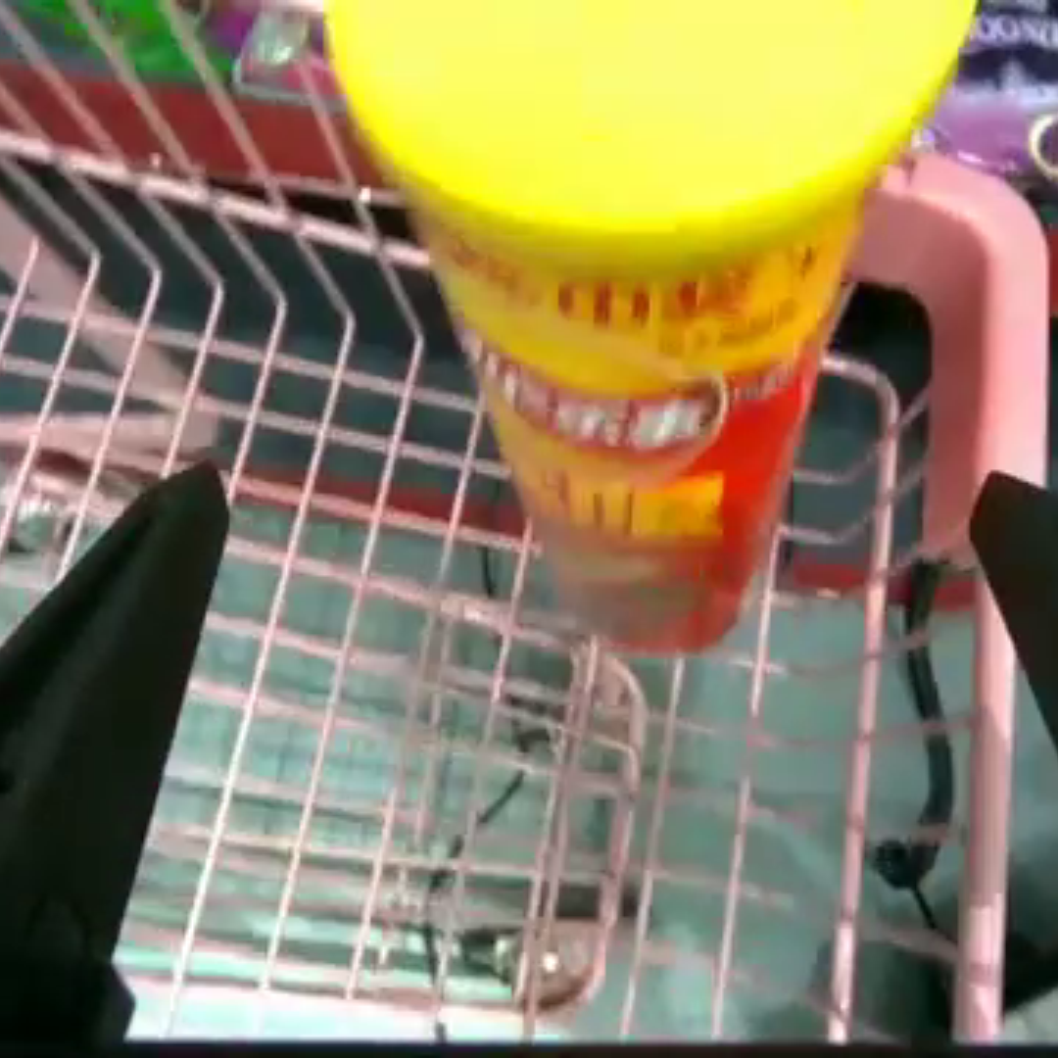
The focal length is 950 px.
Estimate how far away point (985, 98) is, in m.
0.441
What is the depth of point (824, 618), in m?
0.935
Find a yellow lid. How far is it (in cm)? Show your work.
Pixel: (630, 133)
Opposite edges: (365, 133), (909, 133)
Span in pixels = 909 − 365 = 544 px
Actual span ≈ 5.7 cm
Distance from the camera = focal length × actual span / span in pixels = 950 × 5.7 / 544 = 10.0 cm
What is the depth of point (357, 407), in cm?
83.3
